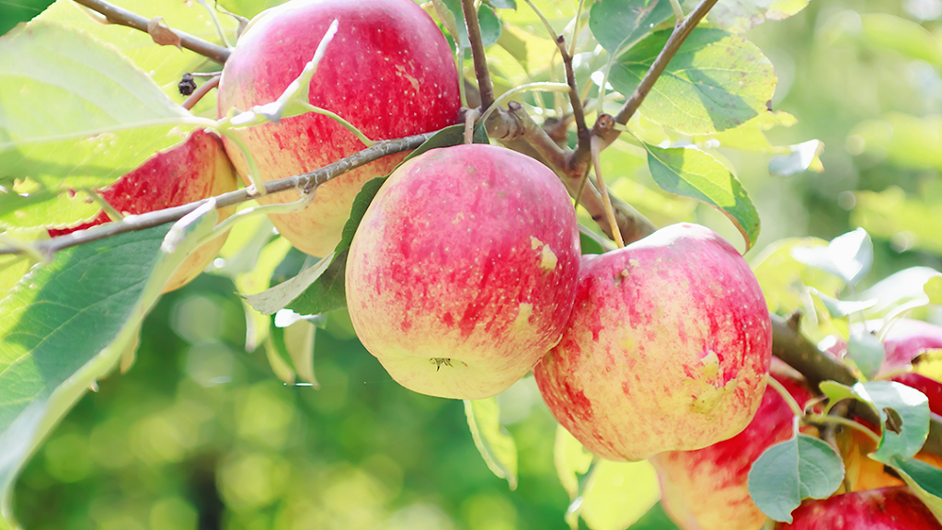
> which of the apple stem at (604,192) and the apple at (465,270) does the camera see from farther away
The apple stem is farther.
> What distance is there between the apple stem at (604,192) and the large green leaf at (701,81)? No need to be exact.
My estimate is 0.06 metres.
> I'm trying to tell which is farther from the camera, the large green leaf at (701,81) or the spot at (674,379).
Farther: the large green leaf at (701,81)
> Give me the depth of the spot at (605,277). No need to be exact.
Somewhere near 0.27 metres.
> I'd like to know the distance between the spot at (427,51) and the apple at (465,270). No need to be exact.
Around 0.08 metres, point to point.
> What distance is there between the spot at (674,379) and the spot at (605,277)? No need to be exact.
Looks like 0.04 metres.
